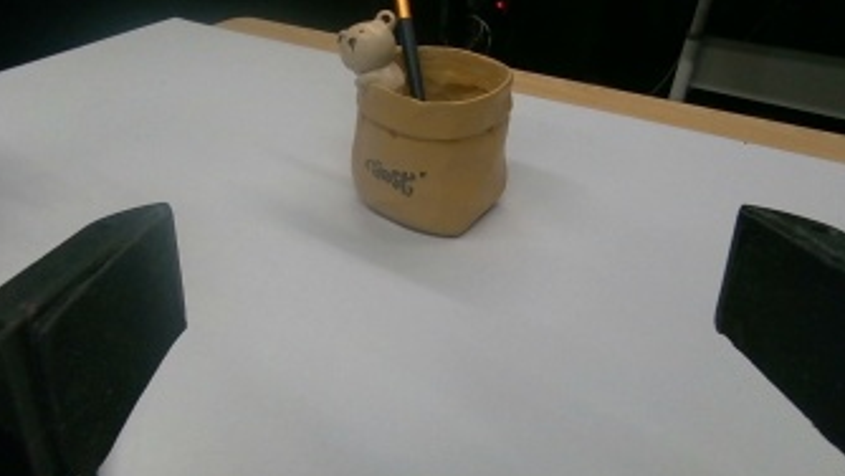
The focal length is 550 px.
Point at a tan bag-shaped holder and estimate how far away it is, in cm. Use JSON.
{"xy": [428, 148], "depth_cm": 25.7}
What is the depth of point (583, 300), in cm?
24.7
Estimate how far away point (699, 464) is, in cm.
18.1
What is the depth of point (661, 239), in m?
0.279
